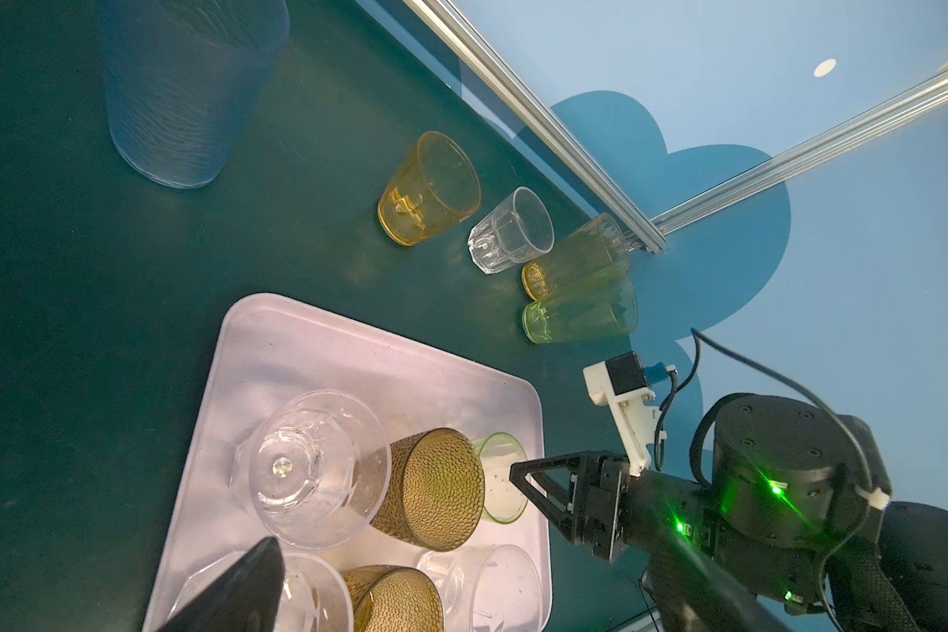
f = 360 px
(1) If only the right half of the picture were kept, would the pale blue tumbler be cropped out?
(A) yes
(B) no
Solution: (A) yes
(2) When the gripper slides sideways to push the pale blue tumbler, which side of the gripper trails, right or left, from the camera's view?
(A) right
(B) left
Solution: (A) right
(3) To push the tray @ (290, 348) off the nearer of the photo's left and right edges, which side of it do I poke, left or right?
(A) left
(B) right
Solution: (B) right
